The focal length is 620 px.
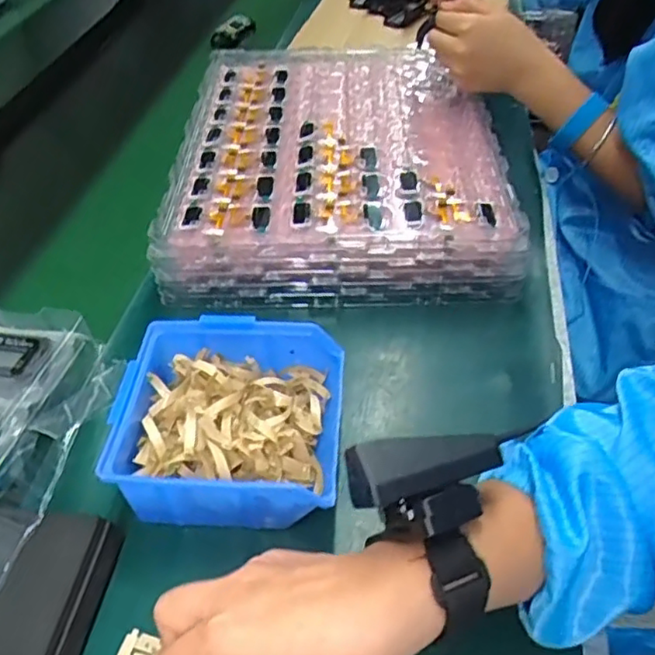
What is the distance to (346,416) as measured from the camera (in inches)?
17.31

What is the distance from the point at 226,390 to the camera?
0.392 m

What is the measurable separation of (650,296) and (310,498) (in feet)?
1.767

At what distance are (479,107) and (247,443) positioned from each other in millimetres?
455

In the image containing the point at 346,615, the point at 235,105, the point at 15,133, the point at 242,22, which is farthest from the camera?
the point at 15,133

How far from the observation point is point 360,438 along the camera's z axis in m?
0.428

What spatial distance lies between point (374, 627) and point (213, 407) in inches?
6.56

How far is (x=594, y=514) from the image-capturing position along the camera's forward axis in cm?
28.9

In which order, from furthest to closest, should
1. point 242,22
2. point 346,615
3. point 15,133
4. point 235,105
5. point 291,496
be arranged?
point 15,133, point 242,22, point 235,105, point 291,496, point 346,615

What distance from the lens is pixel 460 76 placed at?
62.2 cm

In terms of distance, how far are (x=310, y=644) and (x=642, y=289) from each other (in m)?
0.613

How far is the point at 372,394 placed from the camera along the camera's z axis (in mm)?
454

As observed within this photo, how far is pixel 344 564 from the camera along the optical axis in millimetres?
288

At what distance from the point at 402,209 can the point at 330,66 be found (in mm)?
288

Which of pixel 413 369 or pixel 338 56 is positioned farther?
pixel 338 56

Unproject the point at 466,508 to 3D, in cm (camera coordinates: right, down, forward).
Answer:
(6.3, 8.1, 27.7)

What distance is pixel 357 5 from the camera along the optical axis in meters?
0.997

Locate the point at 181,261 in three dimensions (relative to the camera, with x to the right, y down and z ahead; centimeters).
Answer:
(-11.7, -5.3, 49.4)

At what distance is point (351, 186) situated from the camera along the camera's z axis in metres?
0.548

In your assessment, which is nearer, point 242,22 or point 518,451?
point 518,451

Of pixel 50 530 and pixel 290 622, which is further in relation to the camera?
pixel 50 530

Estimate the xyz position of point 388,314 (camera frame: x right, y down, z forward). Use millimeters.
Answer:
(52, -11, 528)

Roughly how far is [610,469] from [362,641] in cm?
13.7
